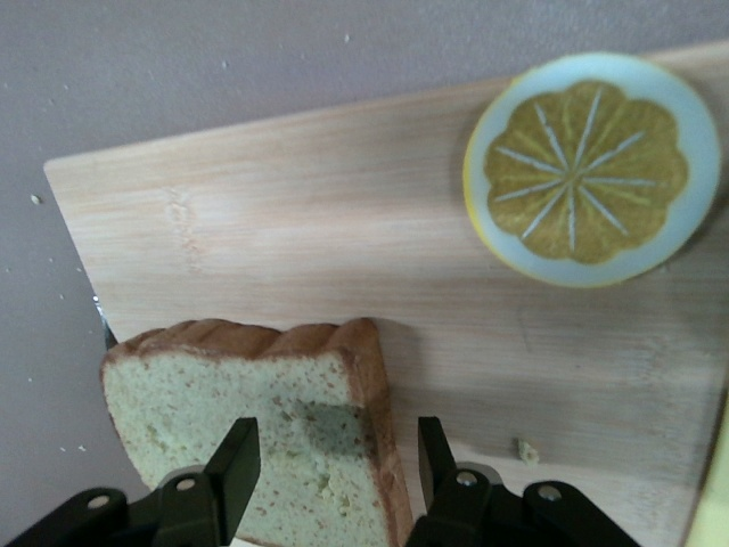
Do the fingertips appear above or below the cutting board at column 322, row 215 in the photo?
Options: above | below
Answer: below
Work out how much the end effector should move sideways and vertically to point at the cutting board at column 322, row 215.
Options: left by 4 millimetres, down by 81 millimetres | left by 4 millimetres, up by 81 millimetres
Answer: left by 4 millimetres, up by 81 millimetres
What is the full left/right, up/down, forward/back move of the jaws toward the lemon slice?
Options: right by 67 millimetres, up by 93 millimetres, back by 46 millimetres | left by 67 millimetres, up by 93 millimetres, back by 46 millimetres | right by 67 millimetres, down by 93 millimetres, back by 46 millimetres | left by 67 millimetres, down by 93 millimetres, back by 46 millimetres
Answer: right by 67 millimetres, up by 93 millimetres, back by 46 millimetres
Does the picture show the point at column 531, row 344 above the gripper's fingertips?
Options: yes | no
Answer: yes
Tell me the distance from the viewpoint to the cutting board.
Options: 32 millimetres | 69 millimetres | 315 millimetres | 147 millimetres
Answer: 147 millimetres
